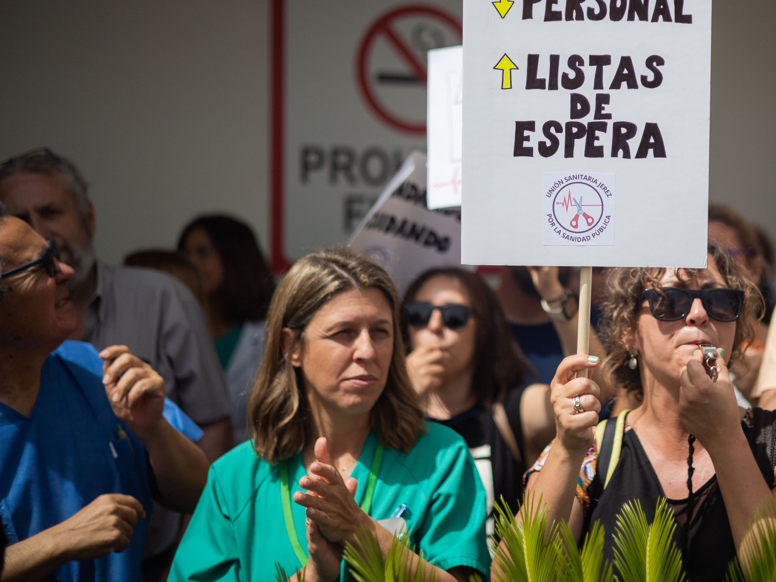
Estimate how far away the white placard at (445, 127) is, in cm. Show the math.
Edge pixels: (445, 47), (445, 207)
True span ≈ 27.1 cm
Span in pixels = 207 - 47 = 160 px
Focal length ≈ 3770 px
Depth = focal length * true span / span in pixels = 3770 * 27.1 / 160 = 638.5 cm
